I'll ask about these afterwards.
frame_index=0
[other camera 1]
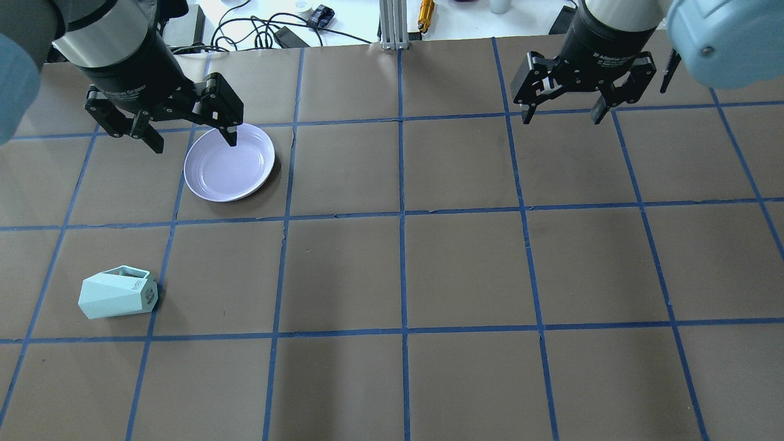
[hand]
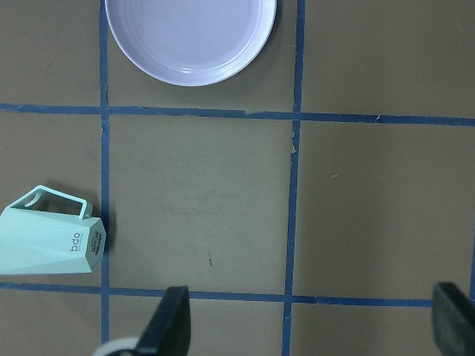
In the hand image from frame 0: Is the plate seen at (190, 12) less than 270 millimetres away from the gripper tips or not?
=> no
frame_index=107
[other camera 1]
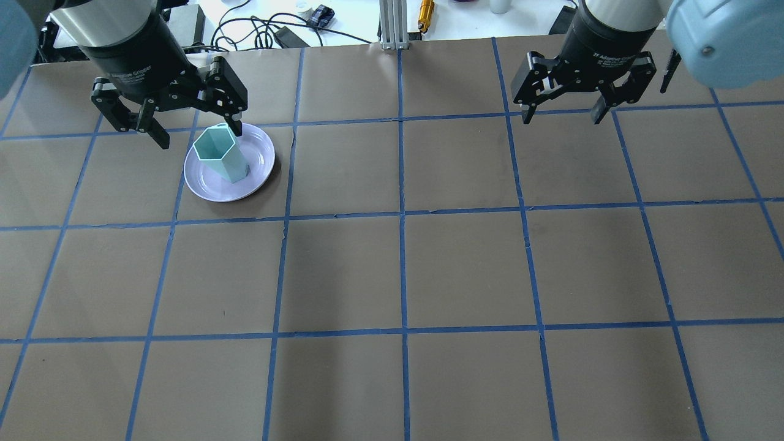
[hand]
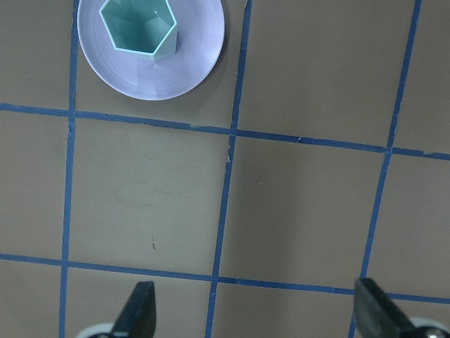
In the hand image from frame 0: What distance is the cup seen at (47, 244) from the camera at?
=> Relative to the camera, the cup seen at (47, 244) sits at a depth of 452 millimetres.
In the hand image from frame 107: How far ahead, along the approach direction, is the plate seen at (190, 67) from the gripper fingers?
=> Looking down the gripper's axis, the fingertips are behind the plate seen at (190, 67) by 331 millimetres.
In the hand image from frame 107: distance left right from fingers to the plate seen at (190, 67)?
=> Laterally, the plate seen at (190, 67) lies away from the gripper tips by 68 millimetres left.
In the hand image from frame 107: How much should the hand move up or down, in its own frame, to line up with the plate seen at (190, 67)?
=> To line the gripper up with the plate seen at (190, 67) in its own frame, it must move 169 millimetres up.
